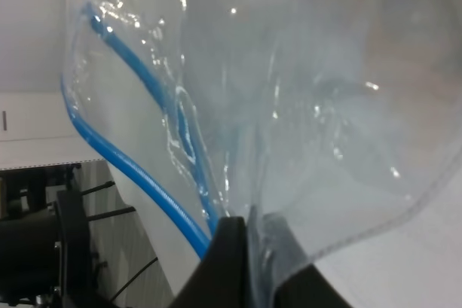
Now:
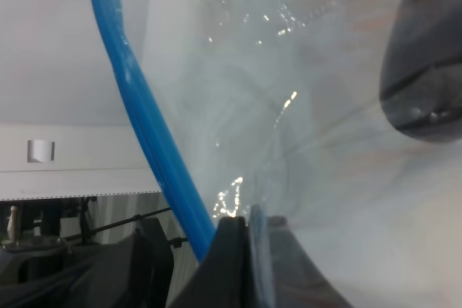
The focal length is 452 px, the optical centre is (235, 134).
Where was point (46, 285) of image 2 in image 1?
on the gripper
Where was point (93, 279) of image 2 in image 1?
on the gripper
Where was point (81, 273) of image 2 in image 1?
on the gripper
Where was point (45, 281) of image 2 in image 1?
on the gripper
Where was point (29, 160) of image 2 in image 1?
out of view
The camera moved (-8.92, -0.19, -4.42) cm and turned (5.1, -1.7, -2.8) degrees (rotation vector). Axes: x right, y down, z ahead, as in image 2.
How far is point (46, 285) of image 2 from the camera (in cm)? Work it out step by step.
In image 1: it moves with the camera, so can't triangulate
Depth by eye ≈ 9.3 cm
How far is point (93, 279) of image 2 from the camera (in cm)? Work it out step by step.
In image 1: it moves with the camera, so can't triangulate
Depth by eye ≈ 11.8 cm
